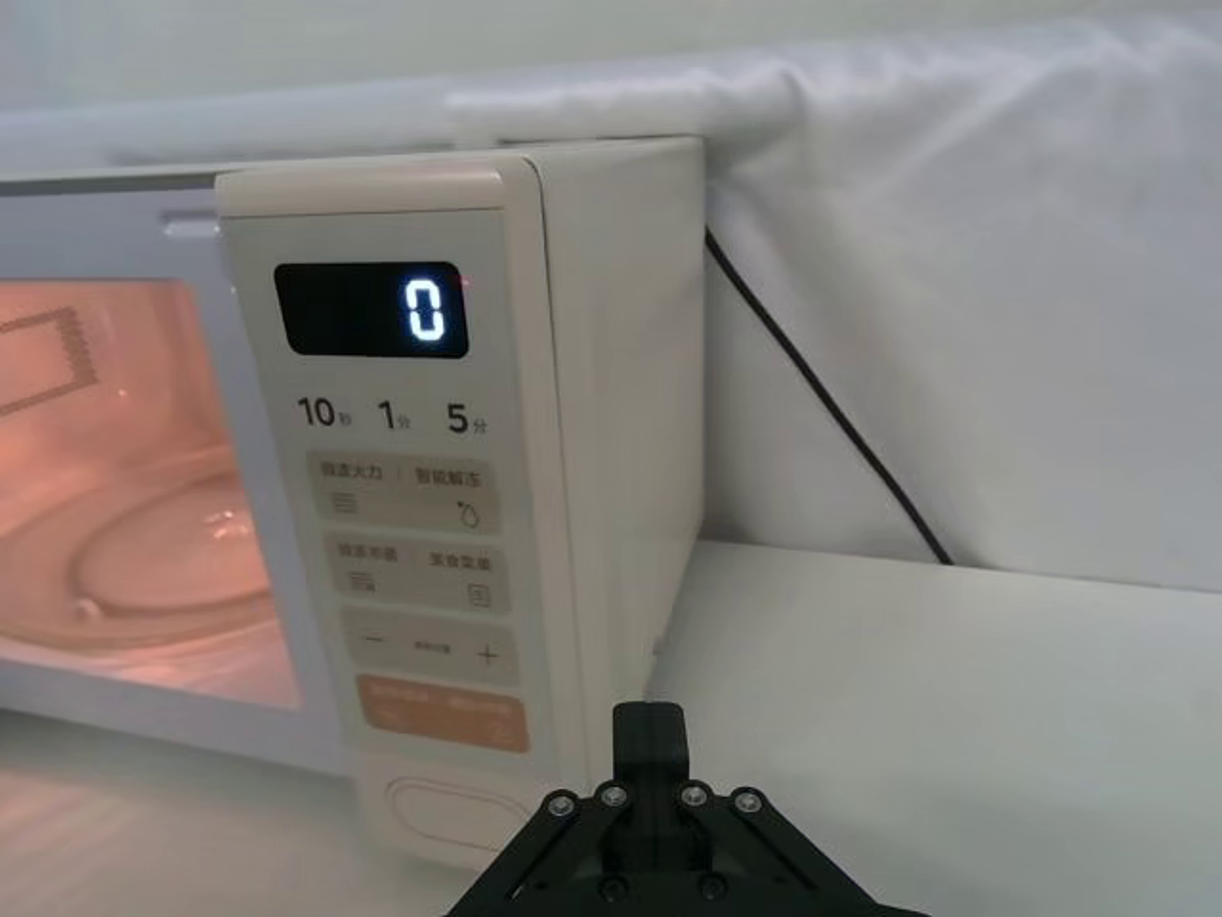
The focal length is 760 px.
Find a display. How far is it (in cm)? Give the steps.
Location: (371, 310)
Opposite edges: (371, 262), (371, 356)
Span in the image = 356 - 262 = 94 px
Real span ≈ 2.4 cm
Depth = focal length × real span / span in the image = 760 × 2.4 / 94 = 19.4 cm
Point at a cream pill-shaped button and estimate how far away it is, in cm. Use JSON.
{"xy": [461, 812], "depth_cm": 26.1}
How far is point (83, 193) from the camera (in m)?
0.20
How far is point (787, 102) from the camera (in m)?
0.39
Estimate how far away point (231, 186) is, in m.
0.19
